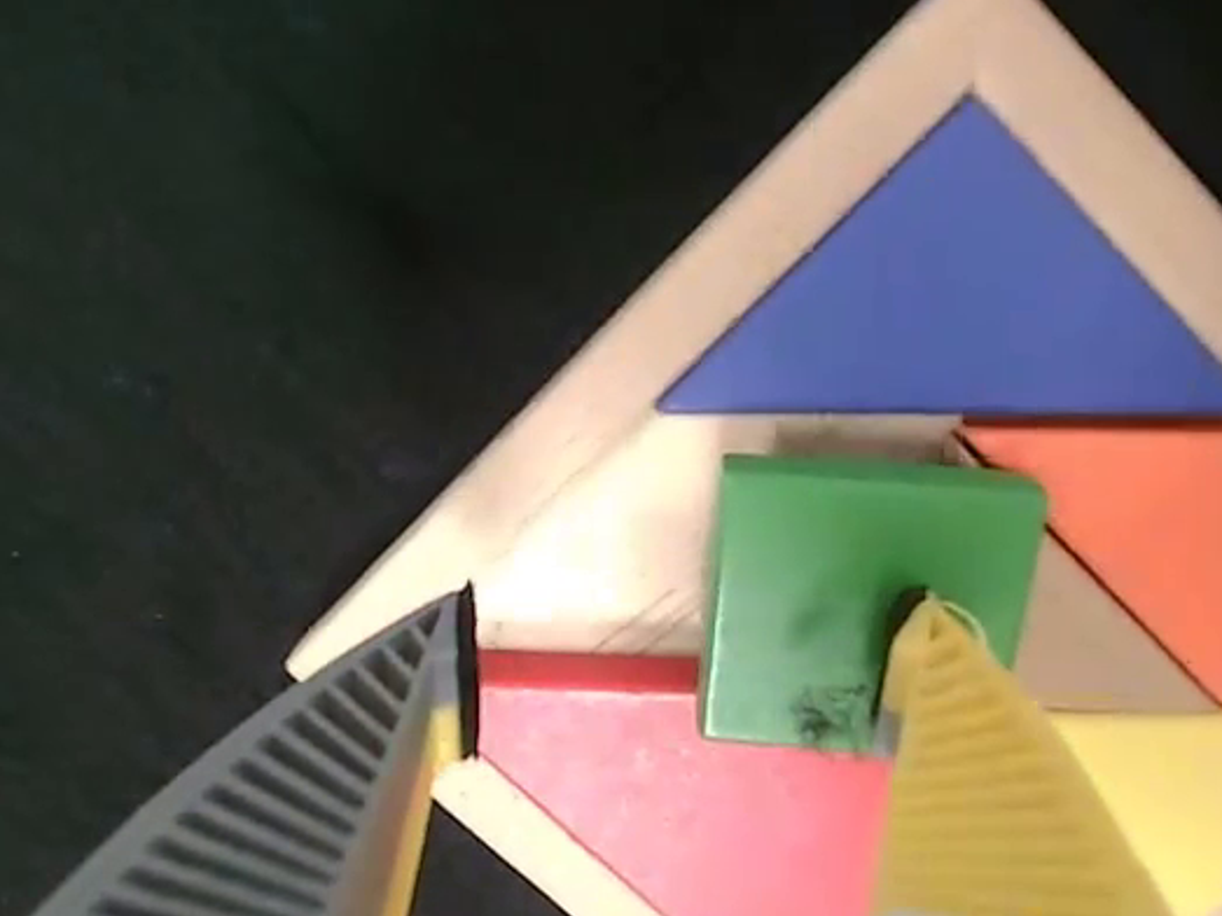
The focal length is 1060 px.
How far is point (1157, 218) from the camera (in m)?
0.11
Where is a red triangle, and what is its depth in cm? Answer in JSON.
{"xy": [692, 837], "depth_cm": 14.8}
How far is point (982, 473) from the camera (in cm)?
12.1
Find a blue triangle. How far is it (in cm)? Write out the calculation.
Pixel: (963, 290)
Endpoints: (954, 108), (954, 412)
Size in pixels = 412 - 108 = 304 px
True size ≈ 3.4 cm
Distance from the camera = focal length · true size / size in pixels = 1060 · 3.4 / 304 = 11.9 cm
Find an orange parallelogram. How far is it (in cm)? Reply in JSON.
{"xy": [1160, 538], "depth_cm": 12.5}
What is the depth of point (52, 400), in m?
0.14
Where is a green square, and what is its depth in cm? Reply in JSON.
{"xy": [856, 594], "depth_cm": 12.4}
